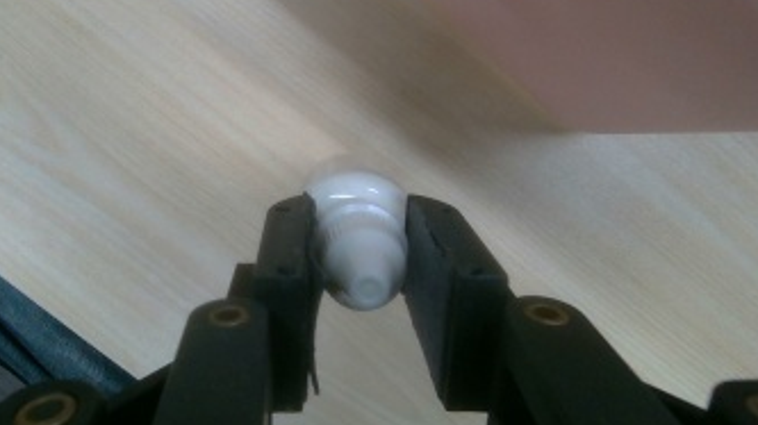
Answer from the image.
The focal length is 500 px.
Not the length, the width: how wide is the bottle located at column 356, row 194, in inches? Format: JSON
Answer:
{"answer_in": 0.7}
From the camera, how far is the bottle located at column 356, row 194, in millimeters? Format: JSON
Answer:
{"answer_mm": 112}
